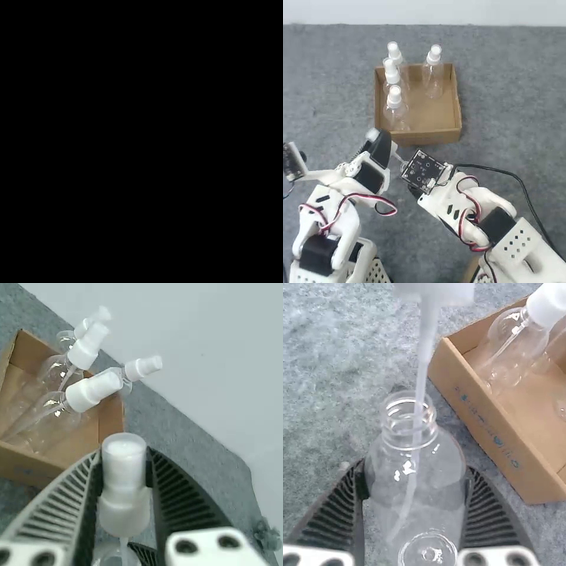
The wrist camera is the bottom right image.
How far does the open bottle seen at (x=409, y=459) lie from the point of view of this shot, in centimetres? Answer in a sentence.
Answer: From the lens, the open bottle seen at (x=409, y=459) is about 11.5 cm away.
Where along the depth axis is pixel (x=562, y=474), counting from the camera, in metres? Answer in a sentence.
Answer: Seen from the camera, pixel (x=562, y=474) lies at a depth of 0.236 m.
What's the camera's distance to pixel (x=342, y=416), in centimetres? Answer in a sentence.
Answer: Relative to the camera, pixel (x=342, y=416) sits at a depth of 22.6 cm.
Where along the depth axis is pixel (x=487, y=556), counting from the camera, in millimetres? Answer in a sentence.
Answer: In camera coordinates, pixel (x=487, y=556) has a depth of 77 mm.
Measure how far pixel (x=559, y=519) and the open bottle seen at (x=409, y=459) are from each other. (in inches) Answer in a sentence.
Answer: The 3D distance between pixel (x=559, y=519) and the open bottle seen at (x=409, y=459) comes to 7.3 in.
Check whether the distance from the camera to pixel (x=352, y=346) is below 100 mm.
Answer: No
